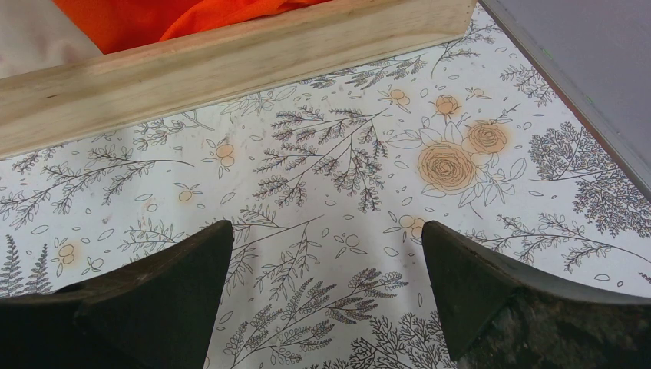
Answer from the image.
Prompt: Estimate depth: the surface at (275, 51).
Response: 236mm.

Prompt: Tell me whether the surface at (35, 188) is closer to the camera than the surface at (364, 301).
Response: No.

Prompt: Guess how far the surface at (287, 183) is from the lens.
Response: 225mm.

Prompt: how far the surface at (44, 118) from the surface at (364, 301)
Response: 245mm.

Prompt: Can you estimate how far the surface at (275, 51) is from the surface at (287, 183)?
Response: 96mm.

Prompt: Where along the depth axis is the surface at (127, 141), counting from the camera?
Response: 245mm.

Prompt: Give the depth of the surface at (44, 118) relative to the camera.
Response: 225mm.

Prompt: Can you measure the surface at (35, 188) to the surface at (521, 22)?
Response: 410mm.

